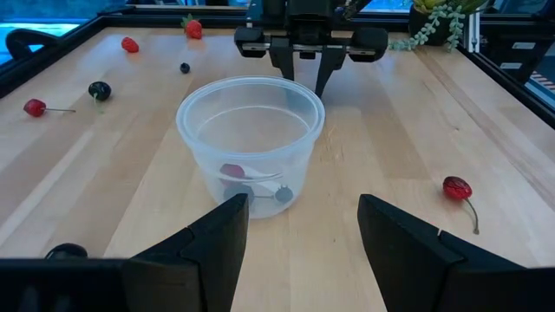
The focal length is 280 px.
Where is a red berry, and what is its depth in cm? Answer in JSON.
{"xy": [457, 190], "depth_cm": 24.7}
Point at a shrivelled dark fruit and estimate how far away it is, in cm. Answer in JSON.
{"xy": [284, 194], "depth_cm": 21.8}
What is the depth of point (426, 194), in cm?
25.9
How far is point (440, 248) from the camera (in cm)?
6.4
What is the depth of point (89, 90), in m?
0.362
